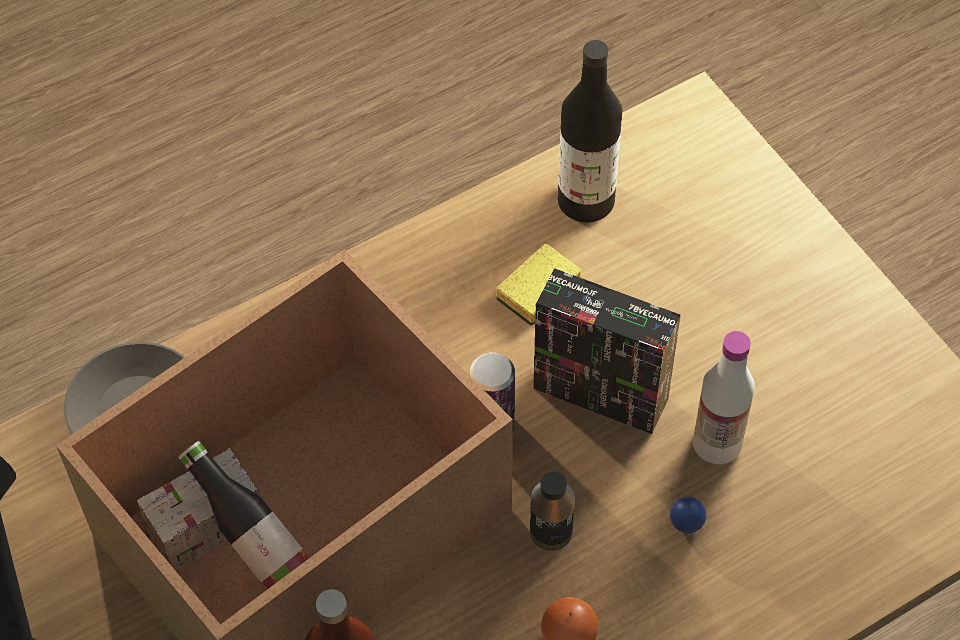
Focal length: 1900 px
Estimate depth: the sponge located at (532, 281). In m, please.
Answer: 2.42
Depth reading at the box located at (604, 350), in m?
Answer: 2.22
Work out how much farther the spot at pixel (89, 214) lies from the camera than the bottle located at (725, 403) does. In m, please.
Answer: 1.28
